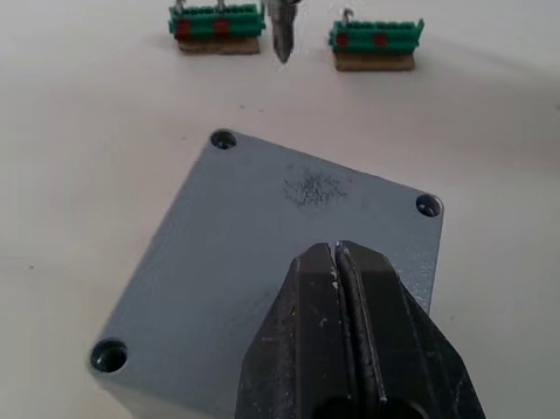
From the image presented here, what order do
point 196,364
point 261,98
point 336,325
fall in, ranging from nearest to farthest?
1. point 336,325
2. point 196,364
3. point 261,98

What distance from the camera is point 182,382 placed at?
9.8 centimetres

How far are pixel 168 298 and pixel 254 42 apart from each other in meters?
0.17

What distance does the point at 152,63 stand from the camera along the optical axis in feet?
0.76

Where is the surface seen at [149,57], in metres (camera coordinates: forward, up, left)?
(0.233, 0.076, 0.066)

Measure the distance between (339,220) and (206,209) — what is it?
3.6 cm

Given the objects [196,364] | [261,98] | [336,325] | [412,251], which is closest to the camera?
[336,325]

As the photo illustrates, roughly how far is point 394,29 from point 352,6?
0.157 ft

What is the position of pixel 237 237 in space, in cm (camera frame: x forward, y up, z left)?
(11.8, -0.7, 1.1)

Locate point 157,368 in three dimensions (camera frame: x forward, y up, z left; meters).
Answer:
(0.099, -0.034, 0.027)

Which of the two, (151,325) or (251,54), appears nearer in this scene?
(151,325)

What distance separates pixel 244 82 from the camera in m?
0.23

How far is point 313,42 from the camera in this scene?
0.823 feet

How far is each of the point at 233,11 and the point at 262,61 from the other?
2.9cm

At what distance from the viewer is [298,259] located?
8.7cm

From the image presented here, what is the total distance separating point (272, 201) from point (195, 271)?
0.093ft

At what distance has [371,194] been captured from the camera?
13.0cm

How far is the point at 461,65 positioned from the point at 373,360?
0.24 meters

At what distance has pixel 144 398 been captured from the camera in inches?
3.91

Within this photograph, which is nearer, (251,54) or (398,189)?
(398,189)

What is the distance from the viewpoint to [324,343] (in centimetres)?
6.3

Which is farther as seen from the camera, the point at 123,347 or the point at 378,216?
the point at 378,216

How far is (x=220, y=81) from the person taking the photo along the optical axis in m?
0.23
